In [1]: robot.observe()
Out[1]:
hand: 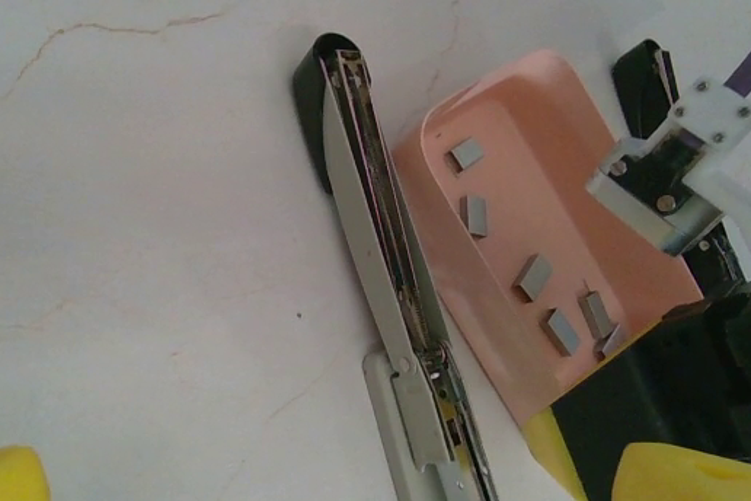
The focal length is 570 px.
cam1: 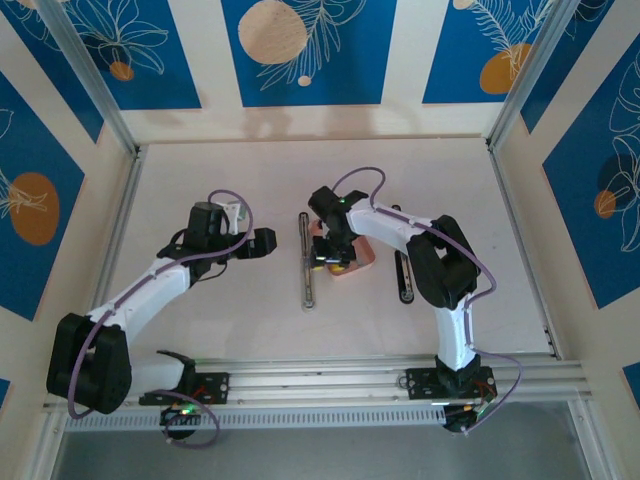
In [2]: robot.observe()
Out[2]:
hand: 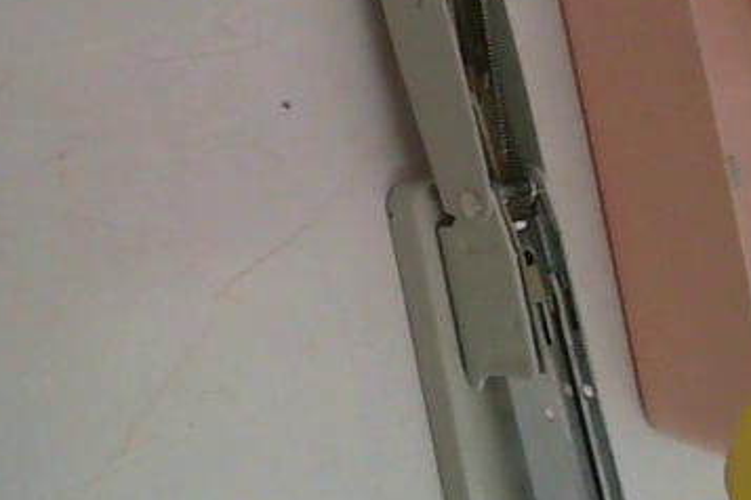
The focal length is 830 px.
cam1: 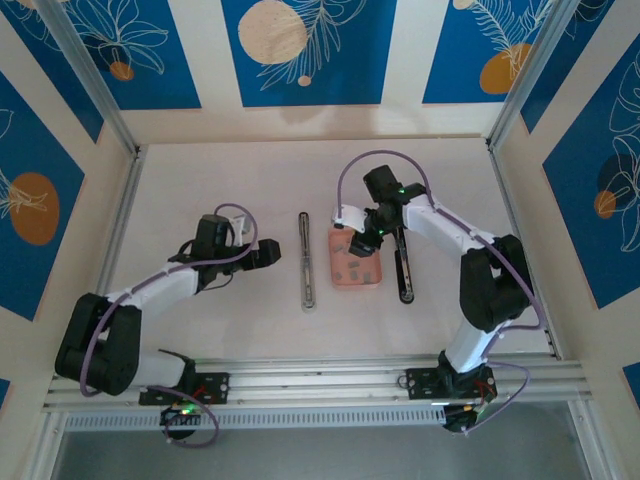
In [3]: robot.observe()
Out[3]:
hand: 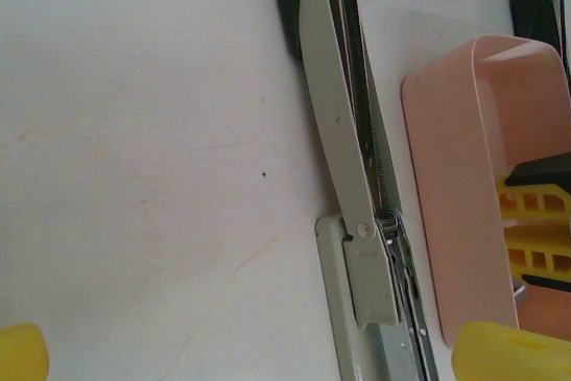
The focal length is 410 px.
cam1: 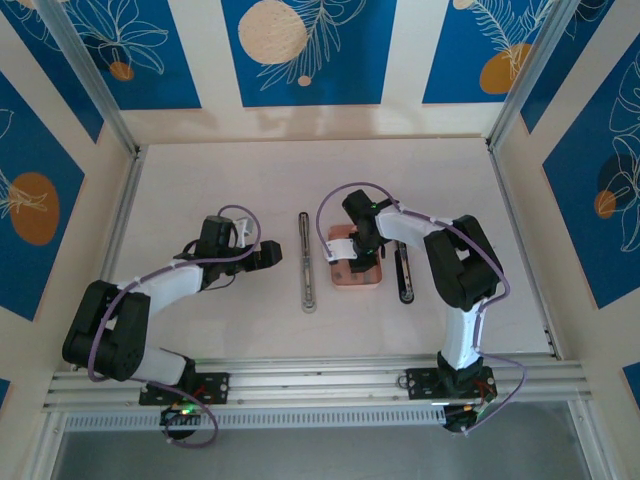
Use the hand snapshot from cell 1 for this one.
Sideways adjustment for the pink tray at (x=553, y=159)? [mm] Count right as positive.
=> 129
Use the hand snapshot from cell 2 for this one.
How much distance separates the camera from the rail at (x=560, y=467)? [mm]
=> 185
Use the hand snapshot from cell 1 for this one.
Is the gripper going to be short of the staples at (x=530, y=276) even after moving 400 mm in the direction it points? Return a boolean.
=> False
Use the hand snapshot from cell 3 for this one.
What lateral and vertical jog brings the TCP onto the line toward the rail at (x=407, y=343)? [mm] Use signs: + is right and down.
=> [66, 57]
